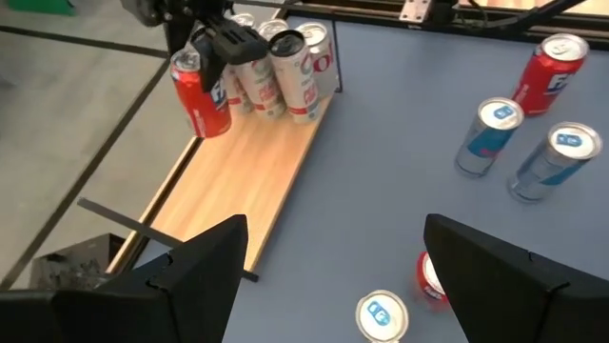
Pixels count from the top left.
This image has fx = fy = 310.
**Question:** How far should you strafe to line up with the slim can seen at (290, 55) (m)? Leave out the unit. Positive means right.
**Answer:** -0.035

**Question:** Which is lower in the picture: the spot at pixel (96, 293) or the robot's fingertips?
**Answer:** the spot at pixel (96, 293)

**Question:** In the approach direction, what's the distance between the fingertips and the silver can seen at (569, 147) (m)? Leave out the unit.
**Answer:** 0.257

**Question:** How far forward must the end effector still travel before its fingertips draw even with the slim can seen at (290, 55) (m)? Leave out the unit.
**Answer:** 0.362

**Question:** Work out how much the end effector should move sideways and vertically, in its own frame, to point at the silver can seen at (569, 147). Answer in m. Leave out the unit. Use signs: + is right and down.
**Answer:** (0.301, 0.038)

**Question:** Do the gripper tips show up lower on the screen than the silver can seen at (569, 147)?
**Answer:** yes

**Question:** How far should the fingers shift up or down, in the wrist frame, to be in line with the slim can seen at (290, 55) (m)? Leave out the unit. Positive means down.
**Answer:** -0.065

